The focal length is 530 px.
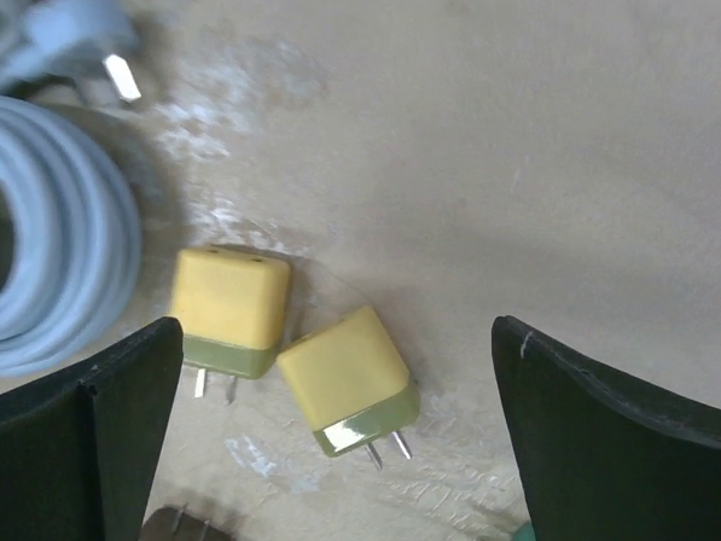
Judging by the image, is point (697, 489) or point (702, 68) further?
point (702, 68)

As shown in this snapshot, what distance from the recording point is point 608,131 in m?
0.195

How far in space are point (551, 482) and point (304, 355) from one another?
0.343 feet

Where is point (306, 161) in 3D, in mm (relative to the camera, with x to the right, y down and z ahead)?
(-22, -44, 210)

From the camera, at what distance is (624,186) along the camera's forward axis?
197 millimetres

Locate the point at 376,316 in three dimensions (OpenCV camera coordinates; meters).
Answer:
(0.006, 0.018, 0.199)

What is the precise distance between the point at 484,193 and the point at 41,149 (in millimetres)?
161

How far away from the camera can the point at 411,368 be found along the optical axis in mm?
216

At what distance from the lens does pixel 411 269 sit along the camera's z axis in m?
0.211

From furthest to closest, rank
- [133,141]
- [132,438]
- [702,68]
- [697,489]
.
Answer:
1. [133,141]
2. [702,68]
3. [132,438]
4. [697,489]

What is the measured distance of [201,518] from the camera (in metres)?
0.238

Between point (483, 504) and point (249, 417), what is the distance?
0.106 metres

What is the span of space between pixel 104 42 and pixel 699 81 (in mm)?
216

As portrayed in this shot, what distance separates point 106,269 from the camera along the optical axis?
18.6 centimetres

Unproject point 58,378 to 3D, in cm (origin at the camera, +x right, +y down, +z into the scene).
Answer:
(-5.6, 2.0, 9.5)

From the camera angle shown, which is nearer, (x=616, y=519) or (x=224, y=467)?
(x=616, y=519)

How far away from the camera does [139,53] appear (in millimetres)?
211

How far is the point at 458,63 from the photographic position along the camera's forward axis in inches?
7.80

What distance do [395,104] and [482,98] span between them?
33 mm

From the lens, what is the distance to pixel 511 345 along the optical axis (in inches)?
5.22

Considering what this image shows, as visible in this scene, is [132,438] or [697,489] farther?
[132,438]

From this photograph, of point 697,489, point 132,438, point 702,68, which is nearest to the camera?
point 697,489

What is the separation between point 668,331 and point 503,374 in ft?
0.330
